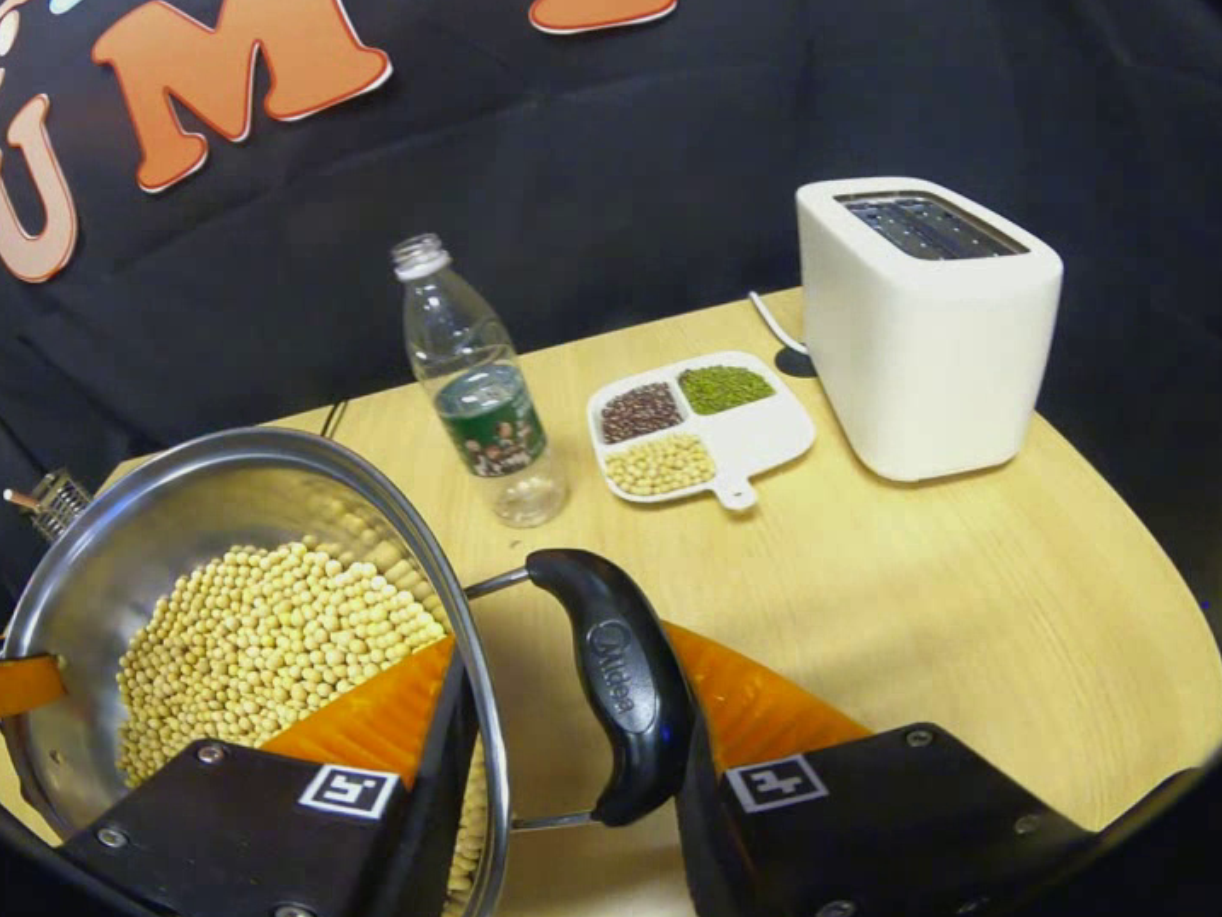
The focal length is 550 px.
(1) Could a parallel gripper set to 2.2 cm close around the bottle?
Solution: No.
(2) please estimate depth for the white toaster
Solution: The depth is 20.6 cm.
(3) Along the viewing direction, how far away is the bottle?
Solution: It's 28.7 cm away.
